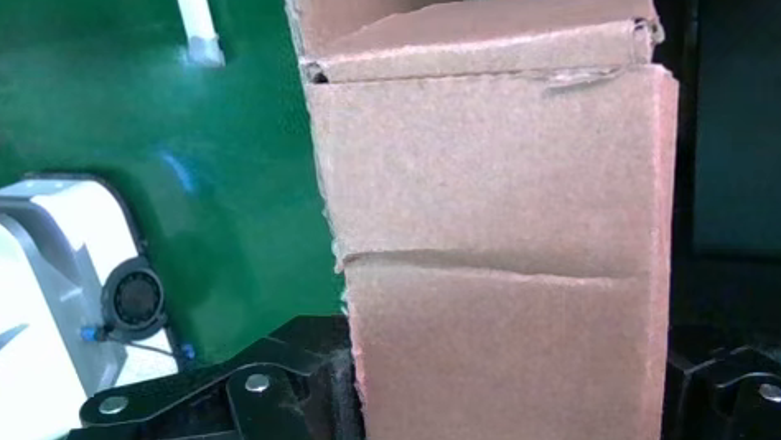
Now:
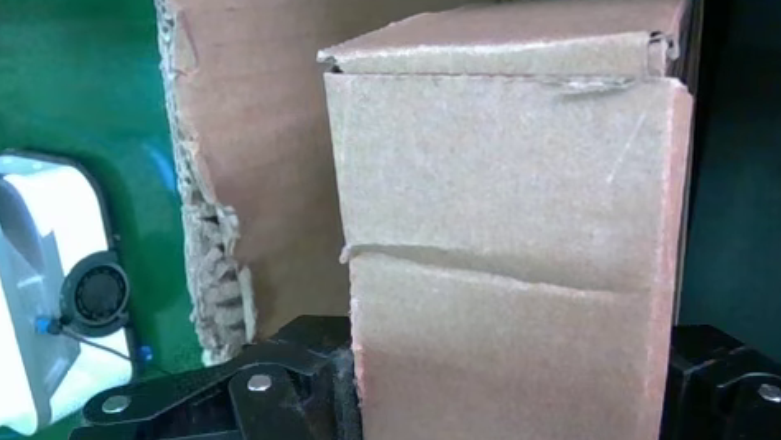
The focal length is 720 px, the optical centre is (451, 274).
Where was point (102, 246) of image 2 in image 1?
[133, 253]
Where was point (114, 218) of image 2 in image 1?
[140, 224]
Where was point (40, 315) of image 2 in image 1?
[85, 325]
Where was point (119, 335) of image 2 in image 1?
[161, 335]
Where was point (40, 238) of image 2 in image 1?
[74, 252]
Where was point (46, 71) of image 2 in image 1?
[54, 92]
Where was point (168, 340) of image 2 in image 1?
[208, 335]
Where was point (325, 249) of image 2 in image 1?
hidden
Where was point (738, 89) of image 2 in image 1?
out of view
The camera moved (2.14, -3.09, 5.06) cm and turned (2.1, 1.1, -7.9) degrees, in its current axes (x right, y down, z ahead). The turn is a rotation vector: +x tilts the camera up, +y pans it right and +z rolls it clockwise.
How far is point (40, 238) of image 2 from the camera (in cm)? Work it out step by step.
Match in image 1: (74, 252)
Lens distortion: small
Corrected for the turn = (74, 252) rotated by (-2.1, -1.1, 7.9) degrees = (62, 225)
Parallax in x = 62 − 40 = 22 px
Pixels from centre = 62 − 451 = -389 px
Depth = (focal length × move right − pixels from centre × move ahead) ÷ parallax = (720 × 2.14 − (-389) × 5.06) ÷ 22 = (1540.8 − (-1968.34)) ÷ 22 = 3509.14 ÷ 22 = 159.5 cm
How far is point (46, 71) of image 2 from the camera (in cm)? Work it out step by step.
Match in image 1: (54, 92)
Lens distortion: small
Corrected for the turn = (54, 92) rotated by (-2.1, -1.1, 7.9) degrees = (67, 64)
Parallax in x = 67 − 46 = 21 px
Pixels from centre = 67 − 451 = -384 px
Depth = (focal length × move right − pixels from centre × move ahead) ÷ parallax = (720 × 2.14 − (-384) × 5.06) ÷ 21 = (1540.8 − (-1943.04)) ÷ 21 = 3483.84 ÷ 21 = 165.9 cm
